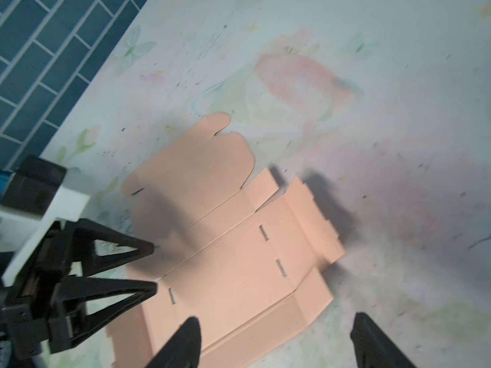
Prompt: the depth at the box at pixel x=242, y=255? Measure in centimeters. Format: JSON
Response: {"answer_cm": 28.6}

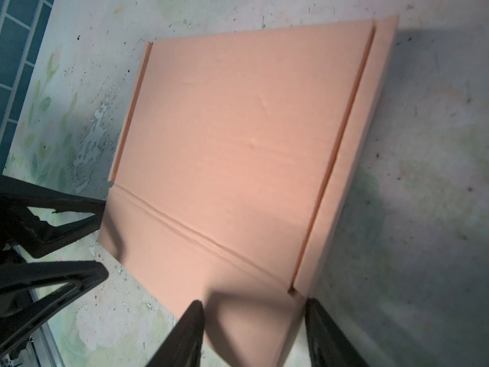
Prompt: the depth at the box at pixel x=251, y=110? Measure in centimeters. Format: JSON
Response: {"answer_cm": 9.8}

